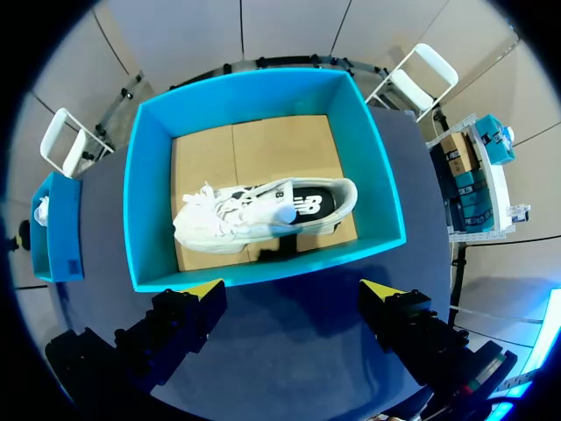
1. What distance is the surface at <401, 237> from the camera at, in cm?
21.8 cm
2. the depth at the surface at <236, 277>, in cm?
19.3 cm
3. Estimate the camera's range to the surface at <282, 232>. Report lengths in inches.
9.1 in
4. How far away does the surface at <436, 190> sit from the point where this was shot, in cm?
40.1 cm
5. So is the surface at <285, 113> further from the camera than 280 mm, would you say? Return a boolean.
true
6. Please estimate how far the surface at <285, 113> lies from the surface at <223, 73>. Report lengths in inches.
59.0 in
